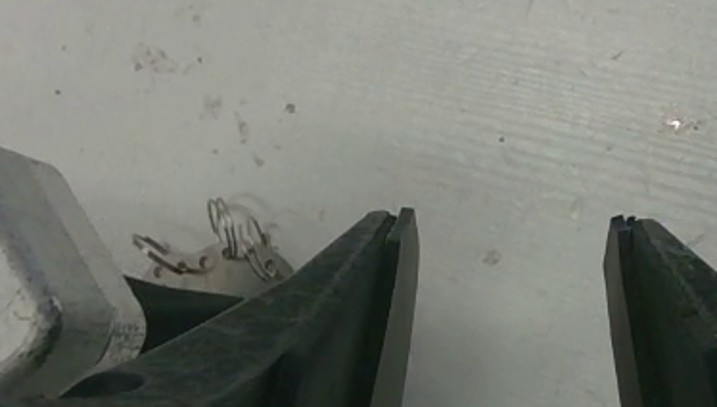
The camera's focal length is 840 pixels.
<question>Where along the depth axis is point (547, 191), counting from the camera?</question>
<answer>approximately 26.6 centimeters</answer>
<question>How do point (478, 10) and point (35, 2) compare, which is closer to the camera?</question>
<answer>point (478, 10)</answer>
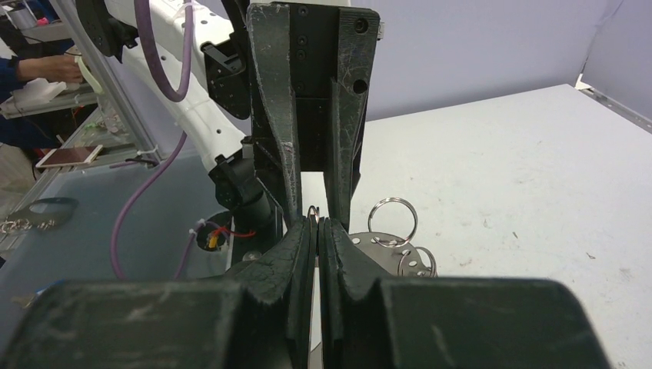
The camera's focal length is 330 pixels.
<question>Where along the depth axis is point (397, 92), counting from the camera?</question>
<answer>approximately 77.1 centimeters</answer>
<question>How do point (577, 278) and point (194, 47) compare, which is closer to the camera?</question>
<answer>point (194, 47)</answer>
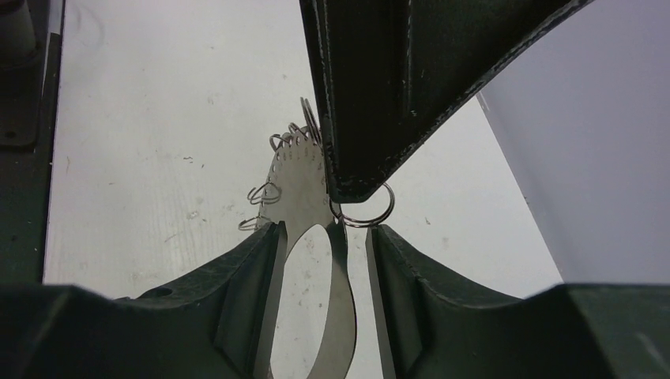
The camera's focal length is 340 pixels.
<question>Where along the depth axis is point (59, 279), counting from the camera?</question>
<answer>approximately 25.6 centimeters</answer>
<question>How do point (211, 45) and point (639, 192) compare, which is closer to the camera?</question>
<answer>point (211, 45)</answer>
